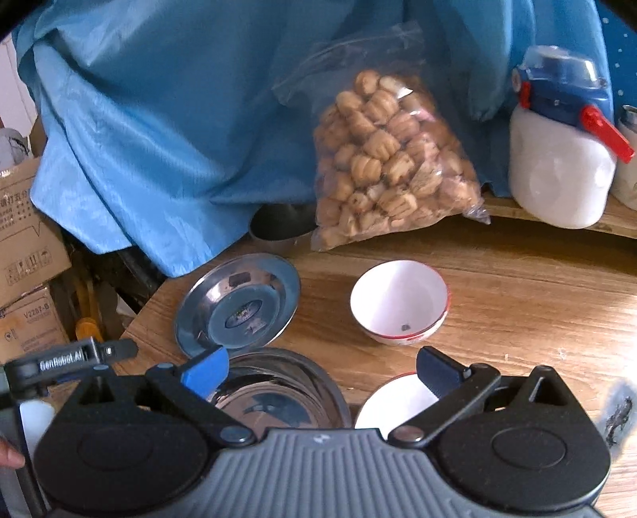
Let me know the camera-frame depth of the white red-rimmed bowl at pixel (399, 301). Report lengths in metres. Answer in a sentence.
From where the picture was taken, the white red-rimmed bowl at pixel (399, 301) is about 0.267 metres away.
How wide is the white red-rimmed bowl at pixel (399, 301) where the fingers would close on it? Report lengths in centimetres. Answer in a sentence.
The width across the white red-rimmed bowl at pixel (399, 301) works out to 8.6 centimetres.
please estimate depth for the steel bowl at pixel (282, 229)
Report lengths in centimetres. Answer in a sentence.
Relative to the camera, the steel bowl at pixel (282, 229) sits at a depth of 38.2 centimetres.
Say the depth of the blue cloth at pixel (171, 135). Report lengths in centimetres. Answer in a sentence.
In this image, the depth of the blue cloth at pixel (171, 135) is roughly 34.5 centimetres.
